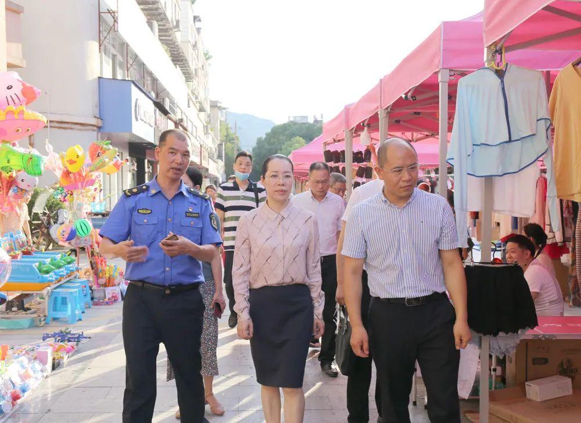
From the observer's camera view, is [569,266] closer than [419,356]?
No

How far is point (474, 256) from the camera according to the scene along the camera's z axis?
48.3ft

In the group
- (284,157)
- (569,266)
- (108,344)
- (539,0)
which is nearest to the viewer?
(539,0)

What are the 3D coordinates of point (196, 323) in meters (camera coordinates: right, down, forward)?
(-0.58, 0.70, 3.65)

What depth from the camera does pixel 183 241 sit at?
3.38 metres

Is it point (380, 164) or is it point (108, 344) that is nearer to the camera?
point (380, 164)

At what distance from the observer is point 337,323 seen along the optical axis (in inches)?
171

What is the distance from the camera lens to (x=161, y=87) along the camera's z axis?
98.0 feet

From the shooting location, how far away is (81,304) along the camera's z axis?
8.62 m

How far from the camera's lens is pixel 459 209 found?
392 cm

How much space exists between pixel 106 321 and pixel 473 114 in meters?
6.21

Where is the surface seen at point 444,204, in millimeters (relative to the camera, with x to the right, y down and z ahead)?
(871, -41, 3311)

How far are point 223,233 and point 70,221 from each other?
13.9ft

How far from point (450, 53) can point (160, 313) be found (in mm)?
2850

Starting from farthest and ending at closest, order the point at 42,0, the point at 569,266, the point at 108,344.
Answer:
the point at 42,0, the point at 569,266, the point at 108,344

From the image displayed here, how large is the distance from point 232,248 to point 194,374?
3.15 meters

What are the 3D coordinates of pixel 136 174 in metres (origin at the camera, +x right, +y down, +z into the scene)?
(-6.81, -1.66, 25.91)

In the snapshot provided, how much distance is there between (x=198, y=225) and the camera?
12.3 ft

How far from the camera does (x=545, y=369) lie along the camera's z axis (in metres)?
4.68

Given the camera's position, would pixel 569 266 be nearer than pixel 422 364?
No

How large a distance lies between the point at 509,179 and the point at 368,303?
1.30 m

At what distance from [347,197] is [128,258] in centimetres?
732

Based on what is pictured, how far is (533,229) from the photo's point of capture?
17.8ft
